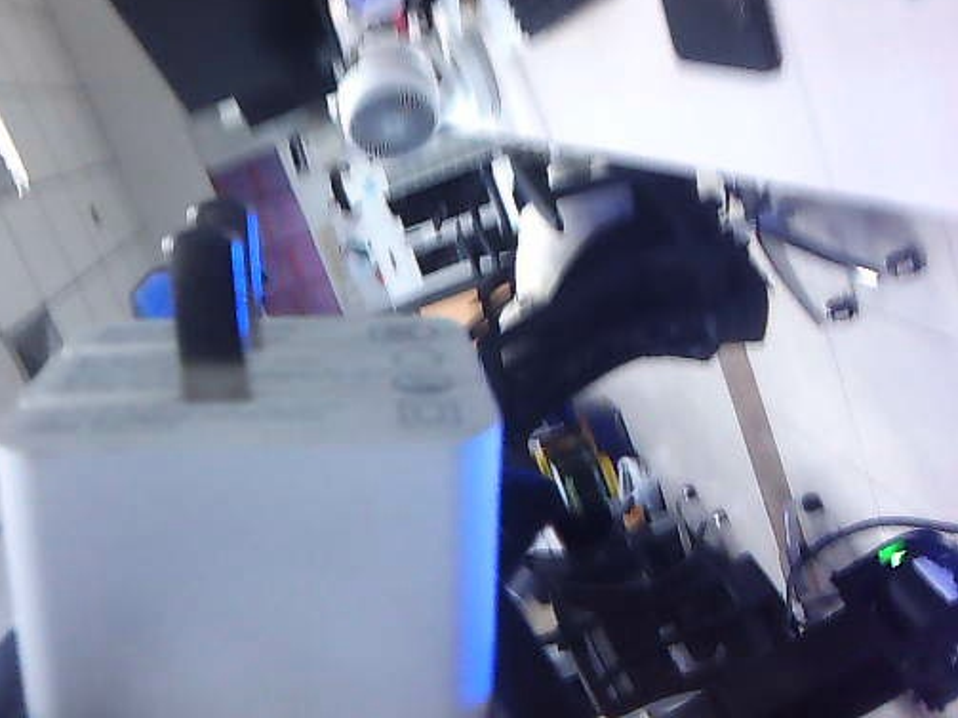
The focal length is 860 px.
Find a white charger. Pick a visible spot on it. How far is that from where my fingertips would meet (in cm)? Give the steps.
Where the fingertips would meet: at (280, 595), depth: about 9.6 cm
White charger: at (246, 538), depth: about 7.9 cm
Ahead = object depth - fingertip depth = 7.9 - 9.6 = -1.7 cm
Right of the fingertips: about -0.2 cm
Down from the fingertips: about -1.2 cm
Total distance = sqrt(ahead^2 + right^2 + down^2) = sqrt((-1.7)^2 + (-0.2)^2 + (-1.2)^2) = 2.1 cm
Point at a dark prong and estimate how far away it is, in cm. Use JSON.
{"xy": [210, 303], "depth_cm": 9.3}
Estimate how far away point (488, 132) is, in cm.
170.4
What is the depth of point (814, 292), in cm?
212.8
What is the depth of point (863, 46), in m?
0.547
